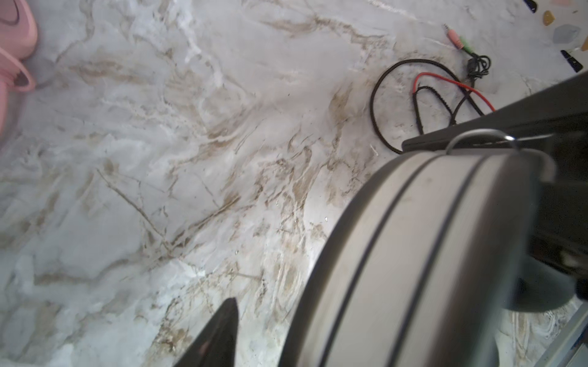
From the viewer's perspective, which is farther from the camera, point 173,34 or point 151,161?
point 173,34

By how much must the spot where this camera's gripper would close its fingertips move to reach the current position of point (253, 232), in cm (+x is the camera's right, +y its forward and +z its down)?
(-3.8, 12.4, -1.2)

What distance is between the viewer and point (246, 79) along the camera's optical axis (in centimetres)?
25.5

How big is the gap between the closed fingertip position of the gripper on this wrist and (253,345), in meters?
0.137

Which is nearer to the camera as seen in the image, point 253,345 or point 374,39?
point 253,345

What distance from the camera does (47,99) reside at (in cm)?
20.7

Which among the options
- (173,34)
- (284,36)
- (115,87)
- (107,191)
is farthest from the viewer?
(284,36)

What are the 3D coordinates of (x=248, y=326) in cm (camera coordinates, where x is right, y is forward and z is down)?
(-4.0, 19.9, 12.0)

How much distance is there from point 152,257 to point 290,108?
0.213 meters

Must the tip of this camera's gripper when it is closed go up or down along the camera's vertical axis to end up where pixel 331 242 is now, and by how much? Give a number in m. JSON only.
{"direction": "up", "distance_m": 0.039}

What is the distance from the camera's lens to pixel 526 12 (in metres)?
0.406

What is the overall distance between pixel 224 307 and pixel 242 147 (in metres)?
0.177

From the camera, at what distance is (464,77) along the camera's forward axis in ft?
1.088

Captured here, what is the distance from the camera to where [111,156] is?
0.207 metres

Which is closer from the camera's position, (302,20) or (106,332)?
(106,332)

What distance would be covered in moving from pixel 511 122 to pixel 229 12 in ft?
1.052

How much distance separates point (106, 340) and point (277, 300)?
0.491 ft

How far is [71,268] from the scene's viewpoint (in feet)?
0.597

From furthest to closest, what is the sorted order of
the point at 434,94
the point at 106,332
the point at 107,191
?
the point at 434,94, the point at 107,191, the point at 106,332

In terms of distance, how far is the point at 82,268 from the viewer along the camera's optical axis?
0.602ft

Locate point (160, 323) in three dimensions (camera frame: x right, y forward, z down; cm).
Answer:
(-11.7, 18.6, 11.0)

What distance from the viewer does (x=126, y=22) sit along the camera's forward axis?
0.241 metres

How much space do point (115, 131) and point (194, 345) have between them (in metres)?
0.233

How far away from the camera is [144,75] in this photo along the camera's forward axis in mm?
231

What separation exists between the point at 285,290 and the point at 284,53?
0.901ft

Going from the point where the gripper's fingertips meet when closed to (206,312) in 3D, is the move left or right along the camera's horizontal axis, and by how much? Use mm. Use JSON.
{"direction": "left", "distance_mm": 78}

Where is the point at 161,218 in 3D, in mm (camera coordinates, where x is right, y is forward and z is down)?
(-128, 204, 23)
